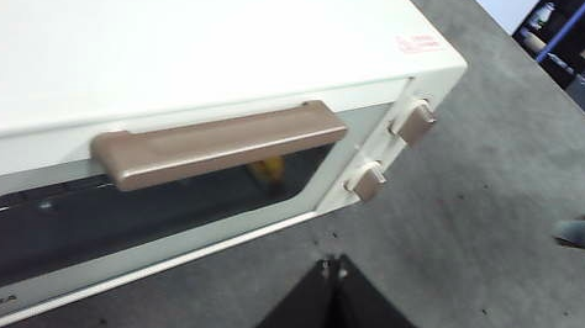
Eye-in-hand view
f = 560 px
Operator: Tell me if the bar handle would slide into a 60 millimeters opening without touching the sides.
Robot: Yes.
Operator: Please report the distance between the lens and the bar handle.
Robot: I'd say 271 millimeters.
